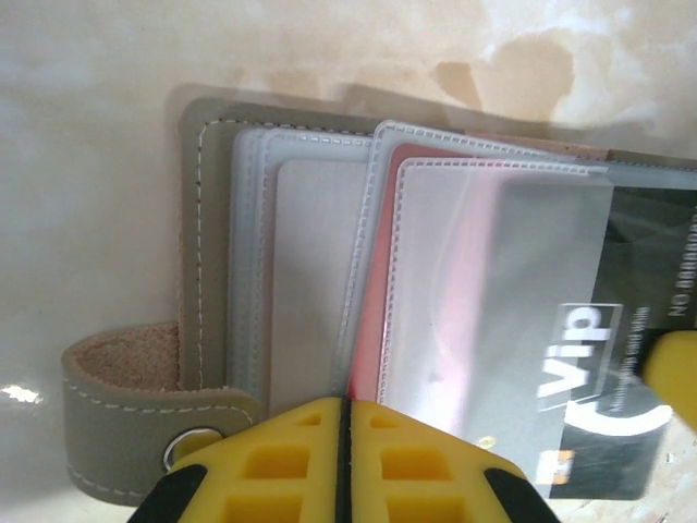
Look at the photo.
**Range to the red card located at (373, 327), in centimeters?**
8.9

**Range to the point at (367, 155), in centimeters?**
8.0

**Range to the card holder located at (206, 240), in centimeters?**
7.7

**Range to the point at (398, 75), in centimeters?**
8.8

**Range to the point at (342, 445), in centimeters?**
7.1

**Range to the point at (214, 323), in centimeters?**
8.0

